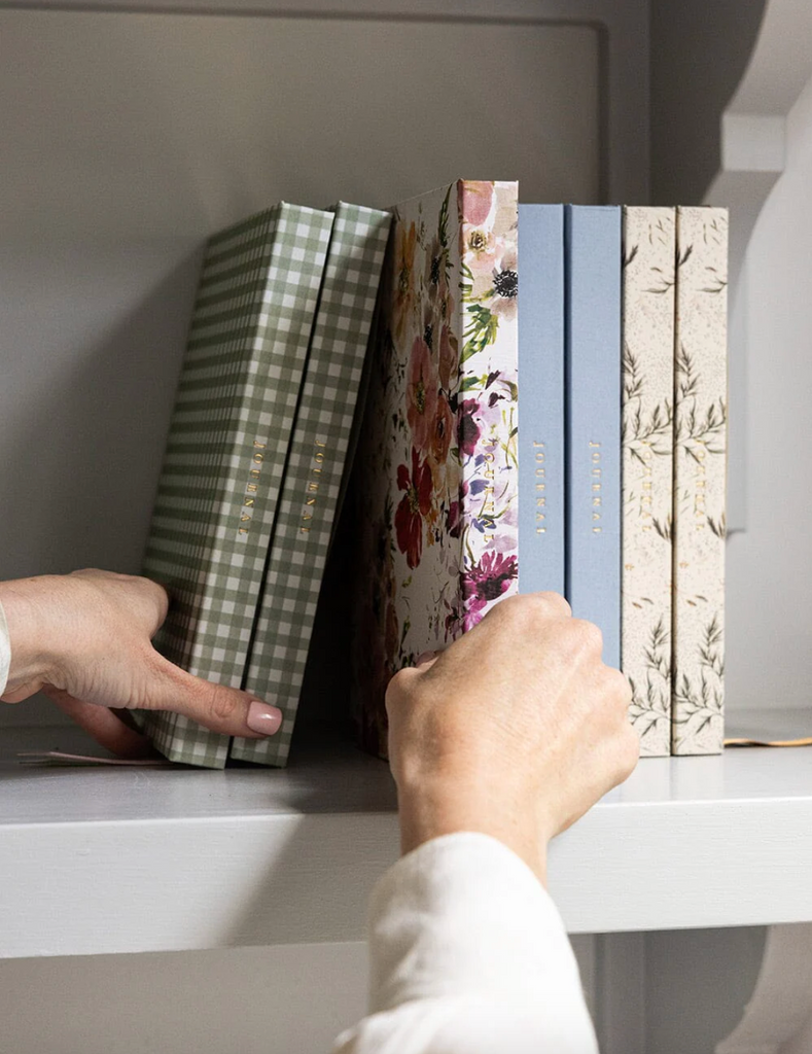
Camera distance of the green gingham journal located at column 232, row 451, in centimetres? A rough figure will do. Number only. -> 74
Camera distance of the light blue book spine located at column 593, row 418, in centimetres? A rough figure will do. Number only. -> 73
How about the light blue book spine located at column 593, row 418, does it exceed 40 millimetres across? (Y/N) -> N
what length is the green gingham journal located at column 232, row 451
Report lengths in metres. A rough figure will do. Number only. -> 0.23
